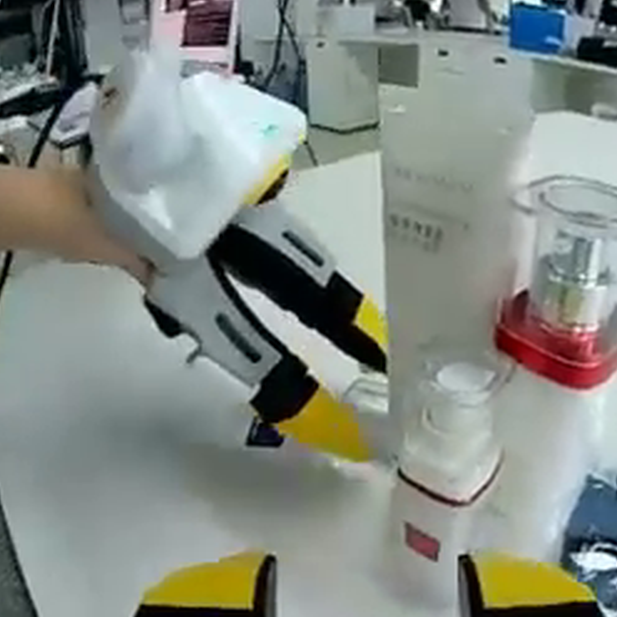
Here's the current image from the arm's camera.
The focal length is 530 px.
Check whether the width of the small bottle at (x=446, y=441) is under 6 cm.
[1] No [2] Yes
[2]

Compute the depth of the small bottle at (x=446, y=441) in camera coordinates.
[1] 14.8 cm [2] 21.0 cm
[1]

